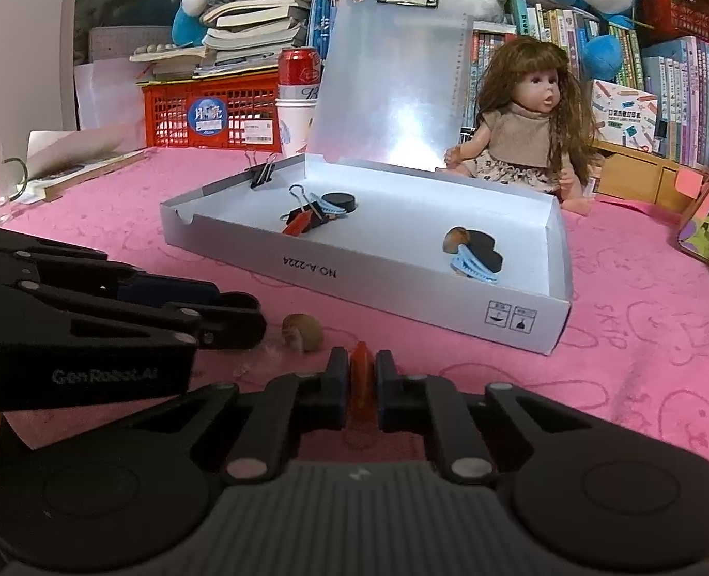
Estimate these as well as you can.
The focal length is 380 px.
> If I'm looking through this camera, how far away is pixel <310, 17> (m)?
0.539 m
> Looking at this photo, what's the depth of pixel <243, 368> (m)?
0.184 m
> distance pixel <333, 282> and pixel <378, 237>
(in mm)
99 mm
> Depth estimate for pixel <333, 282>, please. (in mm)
234 mm
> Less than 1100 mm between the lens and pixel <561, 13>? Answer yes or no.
yes
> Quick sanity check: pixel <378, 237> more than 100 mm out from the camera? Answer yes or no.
yes
